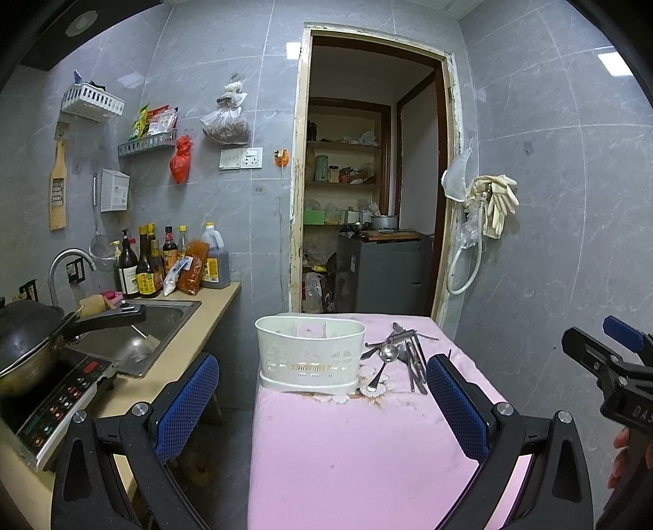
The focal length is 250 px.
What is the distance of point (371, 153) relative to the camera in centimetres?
209.7

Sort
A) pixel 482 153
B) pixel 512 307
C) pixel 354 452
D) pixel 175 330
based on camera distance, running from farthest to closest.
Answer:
pixel 482 153, pixel 512 307, pixel 175 330, pixel 354 452

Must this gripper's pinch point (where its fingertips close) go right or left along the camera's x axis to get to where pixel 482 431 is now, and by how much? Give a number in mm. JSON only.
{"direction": "right", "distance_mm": 52}

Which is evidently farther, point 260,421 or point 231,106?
point 231,106

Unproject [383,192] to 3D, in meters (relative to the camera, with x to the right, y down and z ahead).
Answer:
(0.543, -0.815, 2.083)

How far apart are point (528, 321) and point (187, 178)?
55.70 inches

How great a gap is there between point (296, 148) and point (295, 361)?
2.627ft

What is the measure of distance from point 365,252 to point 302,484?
1231mm

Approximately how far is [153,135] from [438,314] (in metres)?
1.49

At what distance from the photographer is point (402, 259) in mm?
1423

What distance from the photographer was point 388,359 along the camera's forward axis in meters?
0.53

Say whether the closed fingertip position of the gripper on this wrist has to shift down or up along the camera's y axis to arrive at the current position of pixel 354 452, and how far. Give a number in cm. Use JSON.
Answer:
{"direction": "down", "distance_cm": 20.8}

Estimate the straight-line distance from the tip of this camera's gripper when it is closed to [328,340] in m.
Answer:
0.26

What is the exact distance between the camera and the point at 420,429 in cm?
33.5

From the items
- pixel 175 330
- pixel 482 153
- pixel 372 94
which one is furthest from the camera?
pixel 372 94

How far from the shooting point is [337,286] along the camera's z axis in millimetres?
1843

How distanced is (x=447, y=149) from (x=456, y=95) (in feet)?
0.99

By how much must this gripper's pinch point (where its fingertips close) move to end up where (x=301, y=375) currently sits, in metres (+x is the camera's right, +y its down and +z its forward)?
(-0.036, 0.121, 0.277)

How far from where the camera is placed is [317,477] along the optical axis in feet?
0.85

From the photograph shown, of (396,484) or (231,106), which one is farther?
(231,106)

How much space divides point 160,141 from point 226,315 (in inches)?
30.66

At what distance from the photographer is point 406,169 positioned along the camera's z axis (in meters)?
1.81

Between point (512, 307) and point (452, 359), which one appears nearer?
point (452, 359)

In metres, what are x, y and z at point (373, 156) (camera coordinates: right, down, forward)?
(0.476, -1.204, 2.119)

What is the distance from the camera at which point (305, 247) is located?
2264 mm

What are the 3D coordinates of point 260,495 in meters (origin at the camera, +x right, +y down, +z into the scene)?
(-0.076, 0.262, 0.222)

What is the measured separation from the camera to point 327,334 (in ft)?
1.49
